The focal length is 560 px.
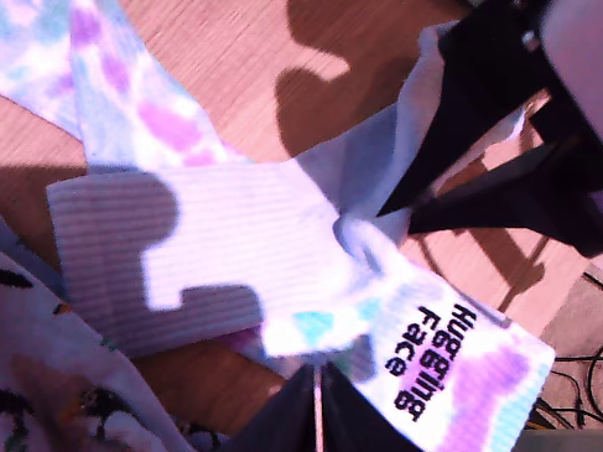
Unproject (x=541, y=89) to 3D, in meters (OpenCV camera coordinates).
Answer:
(0.070, -0.040, 0.167)

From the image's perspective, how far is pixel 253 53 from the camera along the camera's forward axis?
268 mm

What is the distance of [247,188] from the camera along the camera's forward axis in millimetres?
232

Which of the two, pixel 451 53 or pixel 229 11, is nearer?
pixel 451 53

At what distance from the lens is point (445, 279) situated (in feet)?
0.869

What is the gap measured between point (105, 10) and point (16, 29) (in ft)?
0.120

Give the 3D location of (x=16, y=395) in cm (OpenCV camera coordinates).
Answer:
(-8.6, 5.1, 16.6)

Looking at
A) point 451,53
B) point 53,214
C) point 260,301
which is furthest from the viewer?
point 260,301

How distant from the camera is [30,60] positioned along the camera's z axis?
23.0cm

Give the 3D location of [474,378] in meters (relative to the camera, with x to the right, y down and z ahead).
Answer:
(0.080, 0.070, 0.256)

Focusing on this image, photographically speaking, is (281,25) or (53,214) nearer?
(53,214)

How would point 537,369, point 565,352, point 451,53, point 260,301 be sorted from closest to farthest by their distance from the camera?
point 451,53, point 260,301, point 537,369, point 565,352

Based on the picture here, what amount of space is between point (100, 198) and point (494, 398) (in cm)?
19.2

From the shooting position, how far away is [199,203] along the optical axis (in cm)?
22.1

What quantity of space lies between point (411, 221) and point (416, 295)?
0.040 m

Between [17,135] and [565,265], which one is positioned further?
[565,265]

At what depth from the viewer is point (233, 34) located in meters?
0.268

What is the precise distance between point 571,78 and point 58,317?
0.162 meters

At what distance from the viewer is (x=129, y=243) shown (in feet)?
0.689

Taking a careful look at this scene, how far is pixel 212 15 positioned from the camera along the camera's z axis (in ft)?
0.878

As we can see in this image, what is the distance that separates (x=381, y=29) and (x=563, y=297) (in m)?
0.162

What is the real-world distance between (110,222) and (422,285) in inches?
5.41

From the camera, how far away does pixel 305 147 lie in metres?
0.264
